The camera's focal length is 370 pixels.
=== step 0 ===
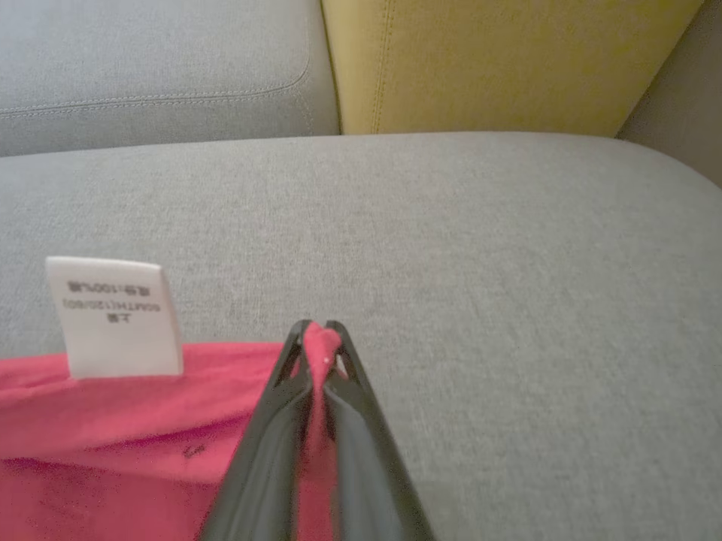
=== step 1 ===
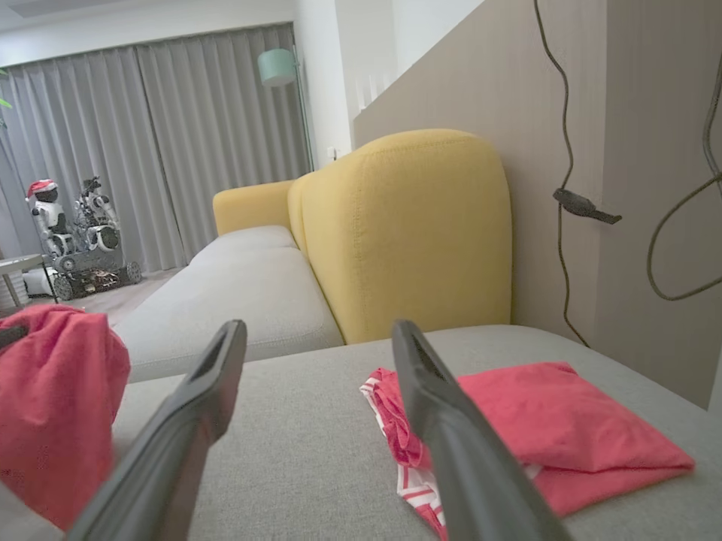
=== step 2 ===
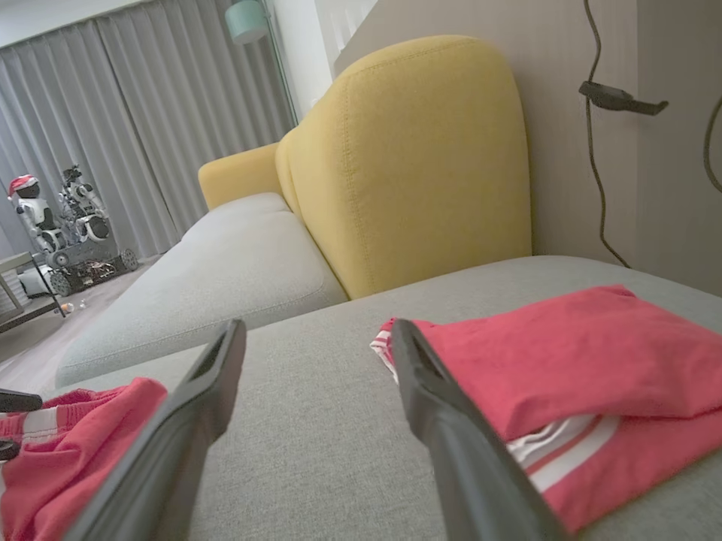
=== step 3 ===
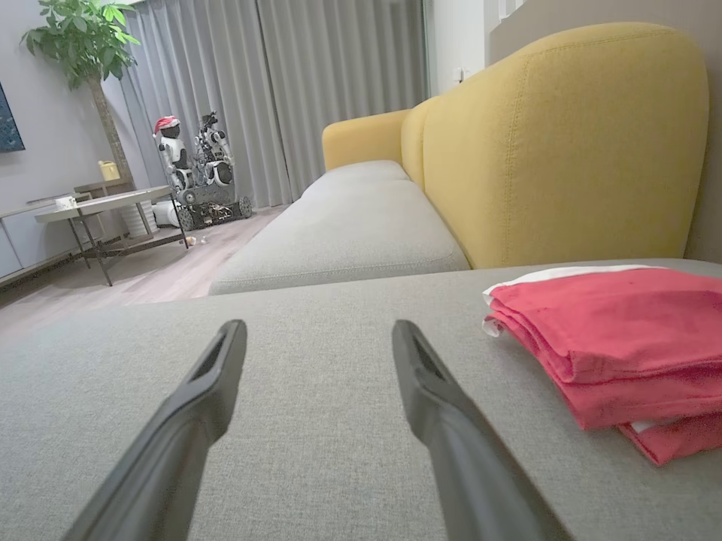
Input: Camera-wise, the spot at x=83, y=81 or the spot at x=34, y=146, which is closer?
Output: spot at x=34, y=146
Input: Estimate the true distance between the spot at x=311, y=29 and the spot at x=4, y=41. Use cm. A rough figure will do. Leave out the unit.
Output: 239
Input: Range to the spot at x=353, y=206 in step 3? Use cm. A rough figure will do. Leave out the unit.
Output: 116
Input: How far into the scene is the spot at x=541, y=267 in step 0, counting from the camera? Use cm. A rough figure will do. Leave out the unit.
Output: 22
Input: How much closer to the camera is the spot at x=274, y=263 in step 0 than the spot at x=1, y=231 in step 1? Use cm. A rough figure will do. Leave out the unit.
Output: 279
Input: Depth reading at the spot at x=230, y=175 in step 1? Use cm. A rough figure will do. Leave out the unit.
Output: 364
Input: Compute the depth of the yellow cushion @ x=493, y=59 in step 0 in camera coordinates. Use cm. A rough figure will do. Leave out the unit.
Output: 38
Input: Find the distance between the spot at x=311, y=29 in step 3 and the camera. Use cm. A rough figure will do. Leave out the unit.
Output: 347
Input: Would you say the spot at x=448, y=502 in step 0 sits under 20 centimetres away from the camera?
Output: yes
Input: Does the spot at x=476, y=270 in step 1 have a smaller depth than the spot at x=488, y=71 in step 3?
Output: yes
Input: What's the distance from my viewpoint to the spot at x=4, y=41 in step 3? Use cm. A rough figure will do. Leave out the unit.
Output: 234
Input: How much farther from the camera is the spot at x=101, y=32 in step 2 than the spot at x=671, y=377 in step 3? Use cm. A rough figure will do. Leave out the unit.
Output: 280
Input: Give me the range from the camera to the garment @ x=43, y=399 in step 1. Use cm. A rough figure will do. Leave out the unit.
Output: 19
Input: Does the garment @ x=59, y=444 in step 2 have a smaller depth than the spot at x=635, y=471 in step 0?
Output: no
